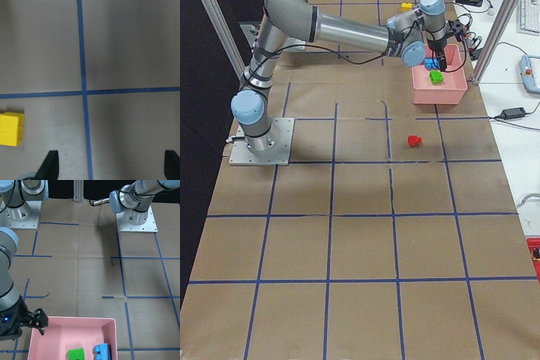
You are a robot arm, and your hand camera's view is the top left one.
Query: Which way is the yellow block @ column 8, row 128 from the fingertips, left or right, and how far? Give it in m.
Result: 0.198 to the left
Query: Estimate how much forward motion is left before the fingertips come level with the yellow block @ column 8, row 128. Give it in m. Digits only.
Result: 0.186
